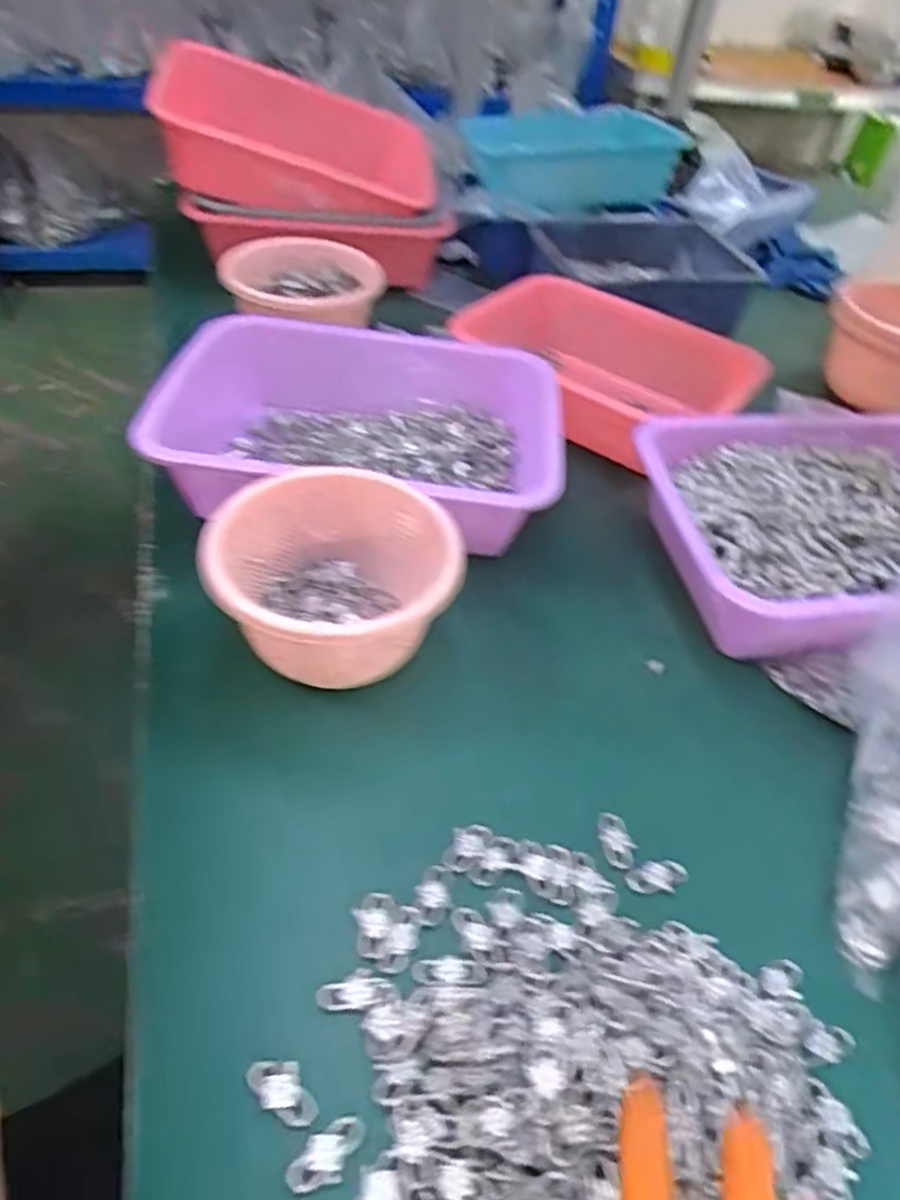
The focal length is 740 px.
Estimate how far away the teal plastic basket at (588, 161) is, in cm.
95.6
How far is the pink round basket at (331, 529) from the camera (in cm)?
47.2
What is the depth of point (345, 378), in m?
0.560
